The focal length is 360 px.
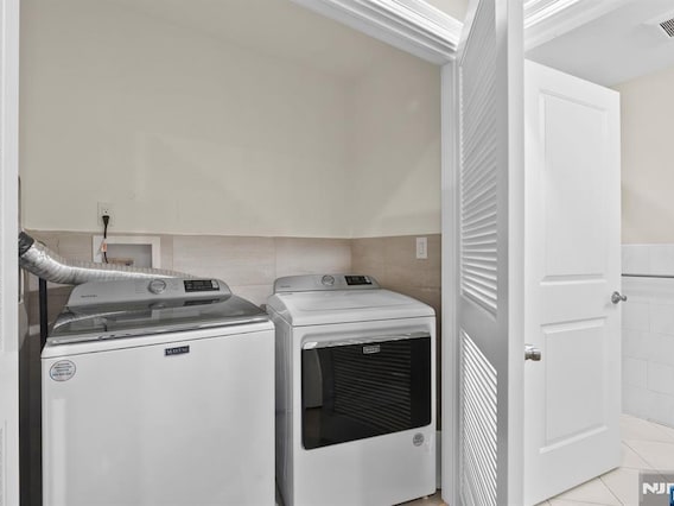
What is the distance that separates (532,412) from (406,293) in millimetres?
809

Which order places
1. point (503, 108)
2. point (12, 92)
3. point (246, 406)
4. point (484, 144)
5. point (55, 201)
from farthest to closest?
point (55, 201) > point (246, 406) > point (484, 144) > point (503, 108) > point (12, 92)

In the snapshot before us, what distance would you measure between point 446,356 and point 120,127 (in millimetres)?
1923

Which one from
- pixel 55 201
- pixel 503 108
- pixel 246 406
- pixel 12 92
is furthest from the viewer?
pixel 55 201

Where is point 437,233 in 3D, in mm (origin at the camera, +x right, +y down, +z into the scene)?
(519, -101, 1870)

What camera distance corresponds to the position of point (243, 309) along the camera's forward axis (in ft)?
4.75

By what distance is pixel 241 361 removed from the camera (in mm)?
1319

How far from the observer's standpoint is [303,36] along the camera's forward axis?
6.61ft

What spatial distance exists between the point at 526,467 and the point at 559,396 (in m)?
0.36

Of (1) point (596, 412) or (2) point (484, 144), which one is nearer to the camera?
(2) point (484, 144)

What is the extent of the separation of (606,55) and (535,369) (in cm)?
182

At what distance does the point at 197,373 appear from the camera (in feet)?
4.06

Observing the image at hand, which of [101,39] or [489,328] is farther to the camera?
[101,39]

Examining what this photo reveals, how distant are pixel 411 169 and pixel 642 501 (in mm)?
1929

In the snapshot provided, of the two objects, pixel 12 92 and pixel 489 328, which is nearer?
pixel 12 92

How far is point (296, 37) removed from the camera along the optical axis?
203 centimetres

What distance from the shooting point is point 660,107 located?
2.33 metres

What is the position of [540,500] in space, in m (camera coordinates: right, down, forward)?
(0.93, 1.13, 1.65)

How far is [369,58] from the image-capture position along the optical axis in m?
2.25

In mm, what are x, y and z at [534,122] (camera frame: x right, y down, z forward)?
(909, -597, 1666)

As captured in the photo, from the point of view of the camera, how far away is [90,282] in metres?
1.39

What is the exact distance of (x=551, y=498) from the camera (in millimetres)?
1699

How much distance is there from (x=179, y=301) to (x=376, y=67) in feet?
6.06
